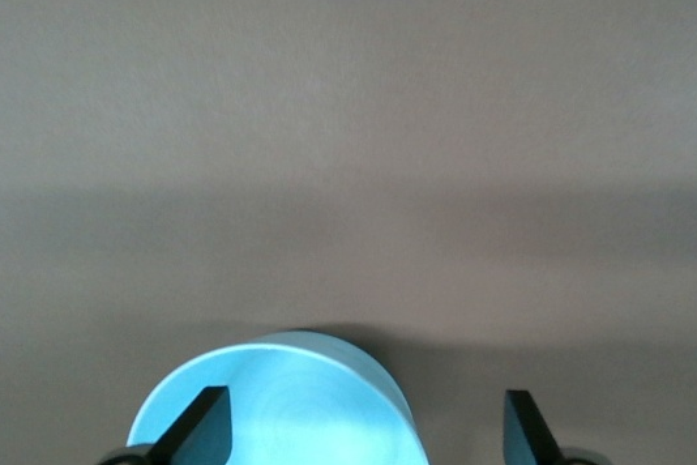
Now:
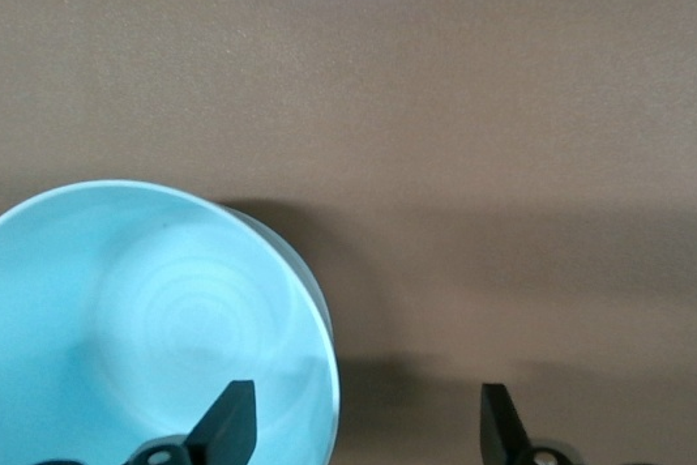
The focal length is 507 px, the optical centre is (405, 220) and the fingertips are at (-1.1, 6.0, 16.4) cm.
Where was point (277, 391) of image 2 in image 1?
[376, 463]
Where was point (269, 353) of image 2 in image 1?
[362, 434]
